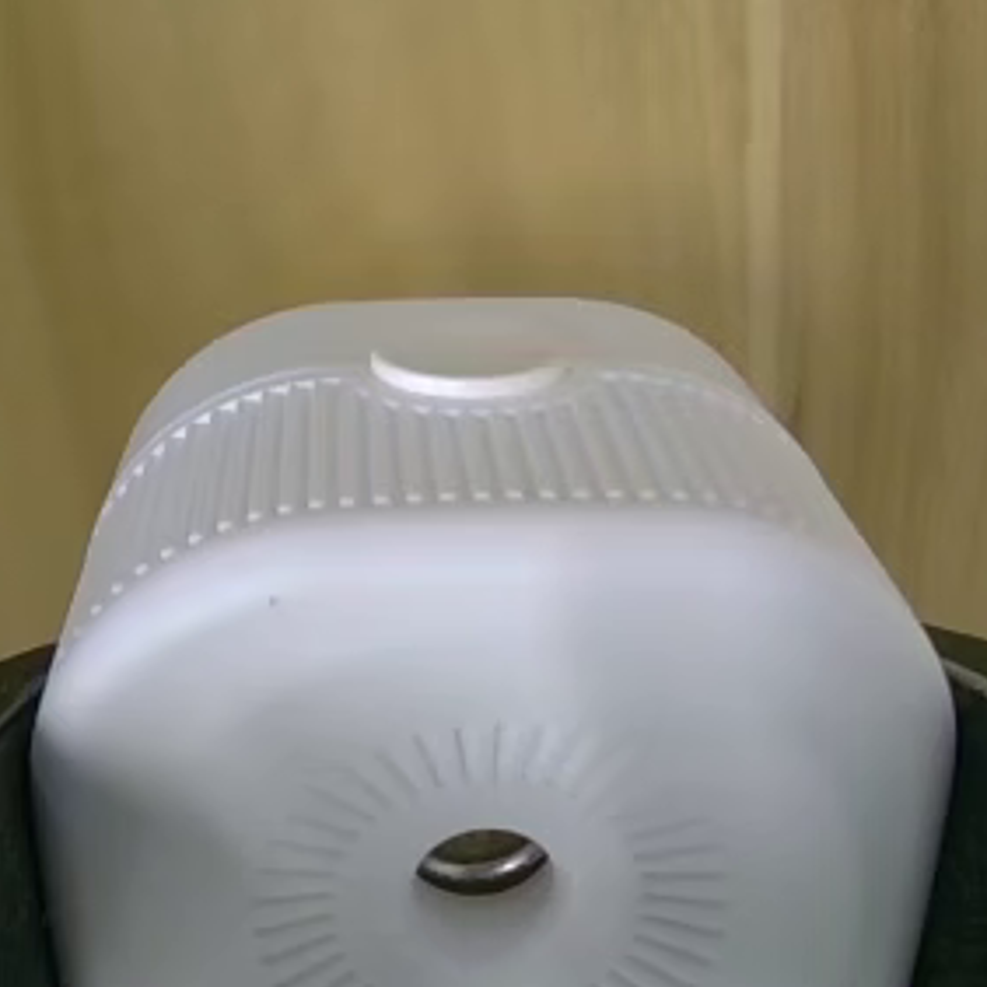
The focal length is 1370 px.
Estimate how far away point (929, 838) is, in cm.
8.5
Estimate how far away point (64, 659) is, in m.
0.082
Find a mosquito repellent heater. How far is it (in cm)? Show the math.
Position in the image: (498, 726)
Endpoints: (49, 676), (929, 876)
Span in pixels = sqrt((929 - 49)**2 + (876 - 676)**2) = 902 px
Physical span ~ 5.6 cm
Depth = focal length * physical span / span in pixels = 1370 * 5.6 / 902 = 8.5 cm
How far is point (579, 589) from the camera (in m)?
0.077
